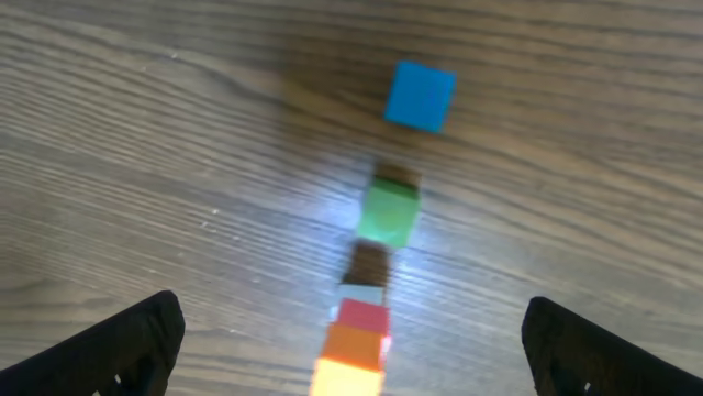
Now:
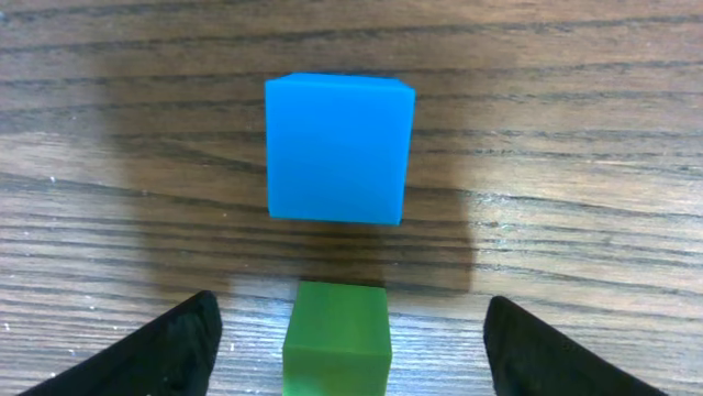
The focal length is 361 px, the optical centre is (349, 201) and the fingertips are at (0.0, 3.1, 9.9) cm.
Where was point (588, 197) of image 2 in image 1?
[530, 158]
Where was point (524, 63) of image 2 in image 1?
[505, 84]
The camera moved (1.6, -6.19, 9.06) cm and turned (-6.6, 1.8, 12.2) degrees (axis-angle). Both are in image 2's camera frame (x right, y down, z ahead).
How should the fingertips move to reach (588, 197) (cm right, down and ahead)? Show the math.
In image 1: (530, 158)
Lens distortion: small
With the camera's turn undone = (530, 158) rotated by (6.6, -1.8, -12.2) degrees = (503, 79)
Parallax in y = 79 - 197 = -118 px
Pixels from centre = 79 - 201 = -122 px
Depth = (focal length * move down - pixels from centre * move ahead) / parallax = (361 * (-6.19) - (-122) * 9.06) / (-118) = (-2234.59 - (-1105.32)) / (-118) = -1129.27 / (-118) = 9.6 cm
Right of the camera = (x - centre x) * depth / focal length = (588 - 349) * 9.6 / 361 = 6.4 cm
Down from the camera = (y - centre y) * depth / focal length = (197 - 201) * 9.6 / 361 = -0.1 cm
Offset = (right, down, depth) - fingertips = (6.4, -0.1, 9.6) - (0.0, 3.1, 9.9) = (6.4, -3.2, -0.3) cm
Between the fingers? no
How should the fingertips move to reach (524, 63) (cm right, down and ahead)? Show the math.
In image 1: (505, 84)
Lens distortion: small
With the camera's turn undone = (505, 84) rotated by (6.6, -1.8, -12.2) degrees = (466, 7)
Parallax in x = 466 - 524 = -58 px
Pixels from centre = 466 - 349 = 117 px
Depth = (focal length * move right - pixels from centre * move ahead) / parallax = (361 * 1.6 - 117 * 9.06) / (-58) = (577.6 - 1060.02) / (-58) = -482.42 / (-58) = 8.3 cm
Right of the camera = (x - centre x) * depth / focal length = (524 - 349) * 8.3 / 361 = 4.0 cm
Down from the camera = (y - centre y) * depth / focal length = (63 - 201) * 8.3 / 361 = -3.2 cm
Offset = (right, down, depth) - fingertips = (4.0, -3.2, 8.3) - (0.0, 3.1, 9.9) = (4.0, -6.3, -1.6) cm
Between the fingers? no
